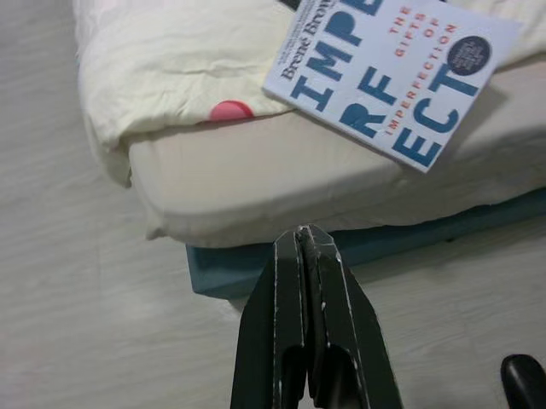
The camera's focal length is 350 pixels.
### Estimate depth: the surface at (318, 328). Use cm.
6.8 cm.

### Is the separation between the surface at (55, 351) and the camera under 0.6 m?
Nope.

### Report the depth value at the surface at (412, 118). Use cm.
33.9 cm.

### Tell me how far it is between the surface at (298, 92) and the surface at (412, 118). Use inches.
4.7 in.

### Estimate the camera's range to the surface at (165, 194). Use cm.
37.8 cm.

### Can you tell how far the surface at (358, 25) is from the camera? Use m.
0.347 m.

